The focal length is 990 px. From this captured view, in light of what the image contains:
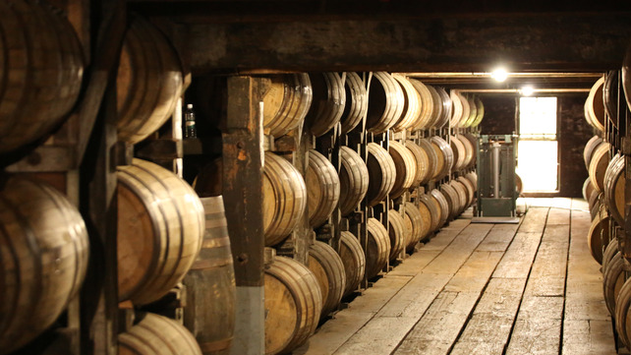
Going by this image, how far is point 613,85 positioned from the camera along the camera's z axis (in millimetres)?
7618

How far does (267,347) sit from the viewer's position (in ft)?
23.6

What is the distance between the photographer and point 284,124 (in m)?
7.30

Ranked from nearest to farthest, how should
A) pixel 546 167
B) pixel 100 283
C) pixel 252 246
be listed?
pixel 100 283 < pixel 252 246 < pixel 546 167

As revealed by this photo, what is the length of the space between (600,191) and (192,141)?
486 cm

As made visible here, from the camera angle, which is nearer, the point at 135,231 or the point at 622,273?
the point at 135,231

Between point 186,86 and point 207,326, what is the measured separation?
1.37 m

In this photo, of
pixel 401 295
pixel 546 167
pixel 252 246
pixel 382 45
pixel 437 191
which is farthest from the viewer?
pixel 546 167

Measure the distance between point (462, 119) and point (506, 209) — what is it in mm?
1942

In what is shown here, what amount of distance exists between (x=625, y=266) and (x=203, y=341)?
3.41m

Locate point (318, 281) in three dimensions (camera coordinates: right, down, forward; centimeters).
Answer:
(3, 89, 846)

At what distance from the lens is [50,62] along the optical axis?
390 cm

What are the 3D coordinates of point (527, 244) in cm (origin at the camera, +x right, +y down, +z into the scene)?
(323, 102, 1509)

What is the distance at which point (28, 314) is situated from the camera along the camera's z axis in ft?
11.9

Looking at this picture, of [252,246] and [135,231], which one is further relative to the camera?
[252,246]

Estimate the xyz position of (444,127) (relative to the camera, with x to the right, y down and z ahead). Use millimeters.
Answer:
(2300, -892, 17624)

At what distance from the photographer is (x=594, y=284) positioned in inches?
439

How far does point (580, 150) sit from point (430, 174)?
12.2m

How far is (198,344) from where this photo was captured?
17.4 feet

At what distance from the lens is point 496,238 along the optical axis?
1583cm

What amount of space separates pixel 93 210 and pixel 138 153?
3.29 ft

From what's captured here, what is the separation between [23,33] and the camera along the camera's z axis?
12.3 ft

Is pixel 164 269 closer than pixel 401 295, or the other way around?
pixel 164 269
